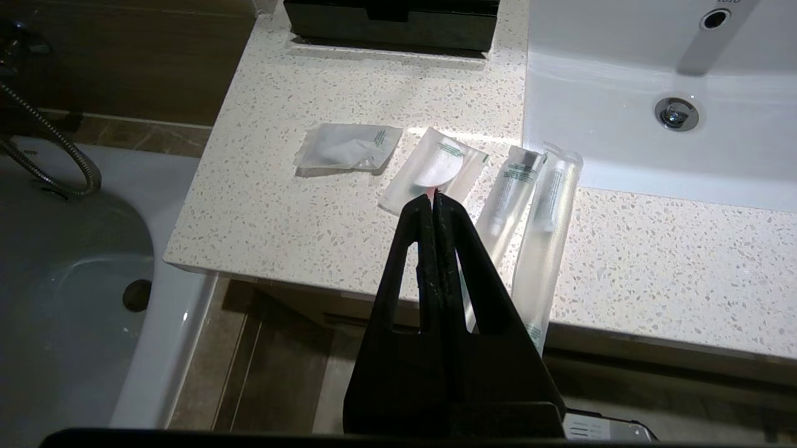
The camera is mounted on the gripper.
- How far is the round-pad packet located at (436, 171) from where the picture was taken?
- 37.4 cm
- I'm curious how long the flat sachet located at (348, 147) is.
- 9.4 cm
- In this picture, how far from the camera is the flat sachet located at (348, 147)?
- 38.0 cm
